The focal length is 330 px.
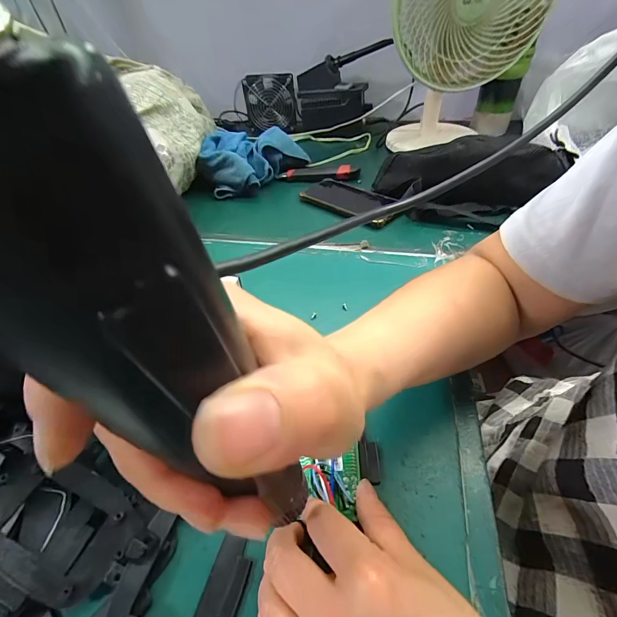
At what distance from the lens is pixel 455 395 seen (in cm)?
27.3

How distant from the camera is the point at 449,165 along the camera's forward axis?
0.492 m

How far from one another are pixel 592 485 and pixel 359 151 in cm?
68.8

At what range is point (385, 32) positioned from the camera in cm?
101.1

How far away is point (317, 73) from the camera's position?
0.727m

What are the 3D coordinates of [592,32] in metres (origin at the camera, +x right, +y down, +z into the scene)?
(0.558, -0.544, 0.642)

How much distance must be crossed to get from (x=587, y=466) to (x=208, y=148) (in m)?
0.681

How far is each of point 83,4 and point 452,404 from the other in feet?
4.082

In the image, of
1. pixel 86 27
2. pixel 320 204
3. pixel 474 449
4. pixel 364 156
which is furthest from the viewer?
pixel 86 27

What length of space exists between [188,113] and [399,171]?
0.394 m

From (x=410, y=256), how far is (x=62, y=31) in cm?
113.2

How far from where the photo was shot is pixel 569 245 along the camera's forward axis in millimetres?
211

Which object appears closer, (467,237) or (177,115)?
(467,237)

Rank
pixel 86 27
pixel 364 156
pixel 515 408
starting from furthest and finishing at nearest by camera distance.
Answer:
pixel 86 27 → pixel 364 156 → pixel 515 408

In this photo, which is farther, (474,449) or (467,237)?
(467,237)

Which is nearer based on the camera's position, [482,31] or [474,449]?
[474,449]

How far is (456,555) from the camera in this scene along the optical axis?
7.88 inches

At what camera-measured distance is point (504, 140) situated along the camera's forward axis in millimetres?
499

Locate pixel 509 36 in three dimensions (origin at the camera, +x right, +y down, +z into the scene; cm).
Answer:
(30.9, -41.9, 50.2)

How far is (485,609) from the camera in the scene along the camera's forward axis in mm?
182

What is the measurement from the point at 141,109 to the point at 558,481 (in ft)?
2.307

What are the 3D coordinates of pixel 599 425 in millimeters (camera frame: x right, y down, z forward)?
(204, 82, 228)

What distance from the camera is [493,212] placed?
1.613ft
